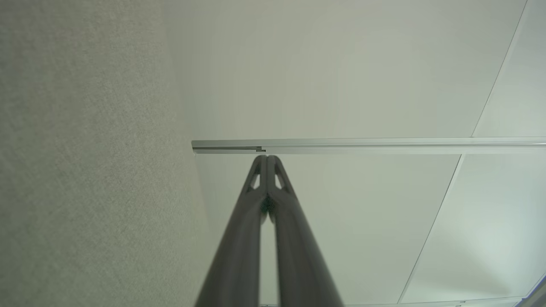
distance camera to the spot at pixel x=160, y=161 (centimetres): 29.0
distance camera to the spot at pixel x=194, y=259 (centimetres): 40.6
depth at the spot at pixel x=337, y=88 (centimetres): 59.4
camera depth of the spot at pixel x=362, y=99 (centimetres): 60.5
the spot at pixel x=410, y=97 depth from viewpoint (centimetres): 59.9
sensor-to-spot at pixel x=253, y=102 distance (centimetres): 61.8
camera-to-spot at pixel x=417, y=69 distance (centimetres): 56.6
